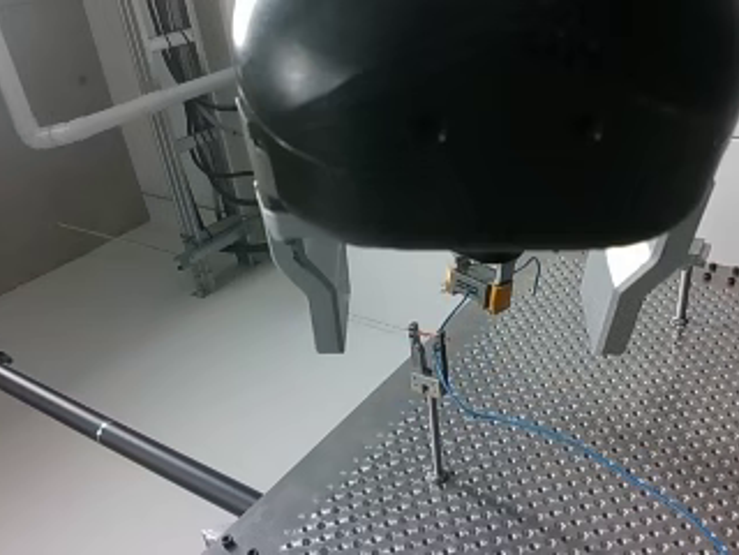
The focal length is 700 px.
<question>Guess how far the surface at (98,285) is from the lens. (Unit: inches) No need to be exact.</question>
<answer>About 101 inches.</answer>
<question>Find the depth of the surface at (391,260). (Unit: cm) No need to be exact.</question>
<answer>About 193 centimetres.</answer>
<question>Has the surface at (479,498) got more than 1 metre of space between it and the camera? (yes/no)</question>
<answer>No.</answer>
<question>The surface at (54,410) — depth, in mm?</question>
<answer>About 861 millimetres.</answer>
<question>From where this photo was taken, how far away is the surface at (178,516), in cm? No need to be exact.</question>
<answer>About 158 centimetres.</answer>
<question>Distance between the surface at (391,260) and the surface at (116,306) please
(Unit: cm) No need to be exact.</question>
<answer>About 103 centimetres.</answer>
